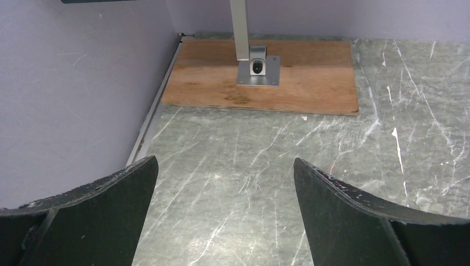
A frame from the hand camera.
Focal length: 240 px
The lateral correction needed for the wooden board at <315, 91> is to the right.
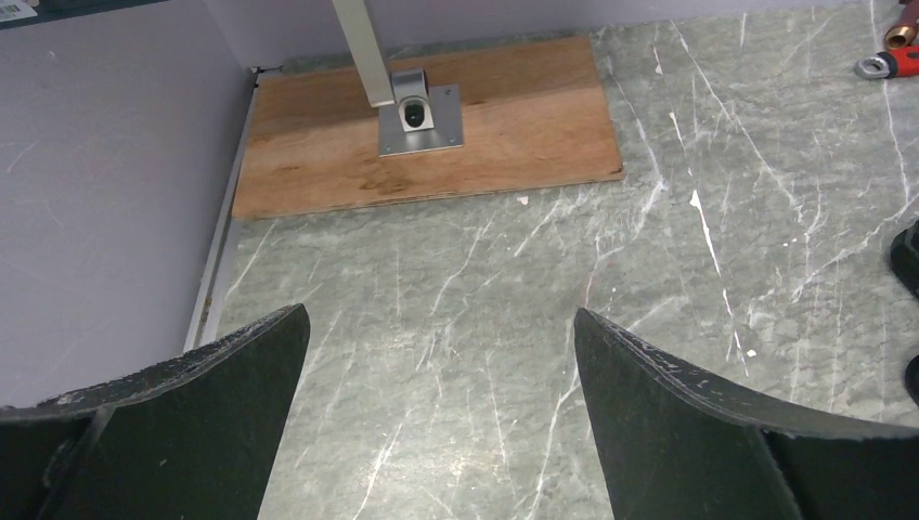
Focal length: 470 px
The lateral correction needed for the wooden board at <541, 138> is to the right.
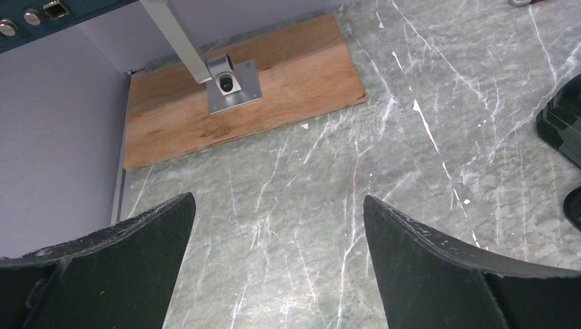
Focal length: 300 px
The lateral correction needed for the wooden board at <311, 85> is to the right.
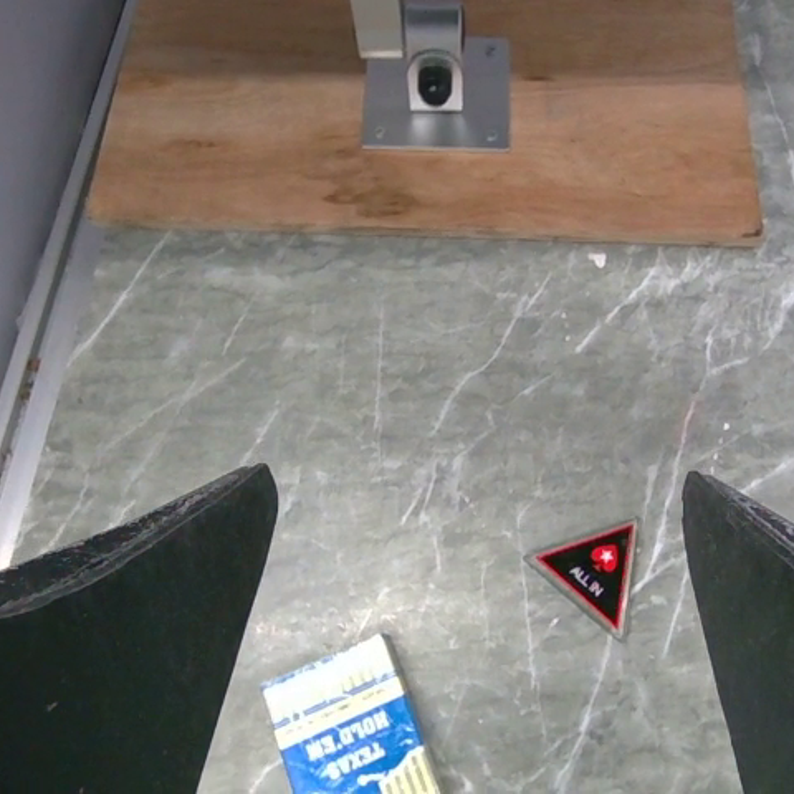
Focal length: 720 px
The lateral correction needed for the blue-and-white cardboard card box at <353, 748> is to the left.
